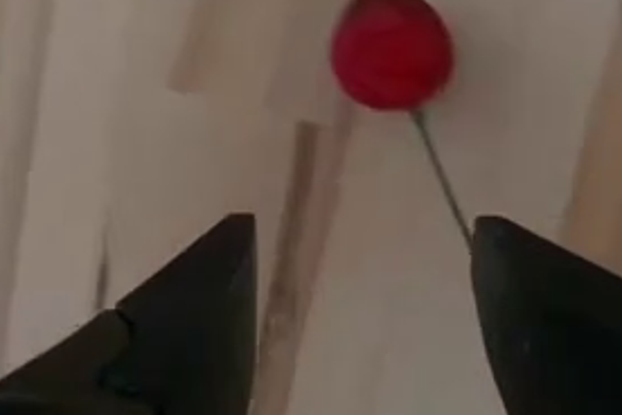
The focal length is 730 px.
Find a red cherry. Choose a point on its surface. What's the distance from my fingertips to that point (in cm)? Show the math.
Where the fingertips would meet: at (368, 254), depth ≈ 11.0 cm
Red cherry: at (391, 48), depth ≈ 12.6 cm
Forward = object depth - fingertip depth = 12.6 - 11.0 = 1.6 cm
Right of the fingertips ≈ 0.5 cm
Down from the fingertips ≈ -3.3 cm
Straight-line distance = sqrt(forward^2 + right^2 + down^2) = sqrt(1.6^2 + 0.5^2 + (-3.3)^2) = 3.7 cm
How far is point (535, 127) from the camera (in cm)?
13.8
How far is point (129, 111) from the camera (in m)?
0.158
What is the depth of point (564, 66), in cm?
13.6
